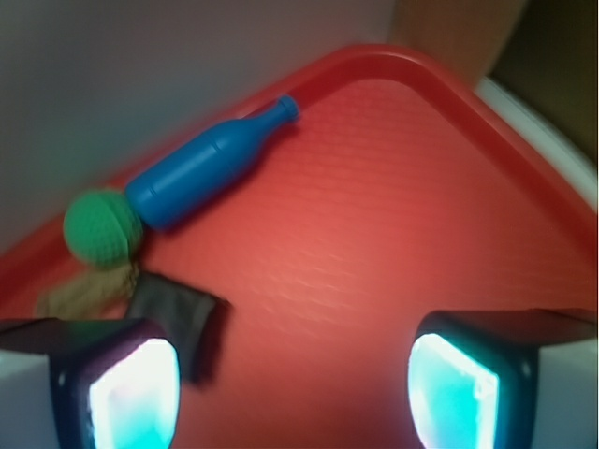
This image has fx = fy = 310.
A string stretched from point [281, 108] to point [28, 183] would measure 141 mm.
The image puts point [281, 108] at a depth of 172 mm.
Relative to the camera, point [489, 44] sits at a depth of 170 mm.
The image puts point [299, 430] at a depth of 136 mm.
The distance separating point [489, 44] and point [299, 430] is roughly 234 mm.
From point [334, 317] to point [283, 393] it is 43 mm.
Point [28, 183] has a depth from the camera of 152 mm.
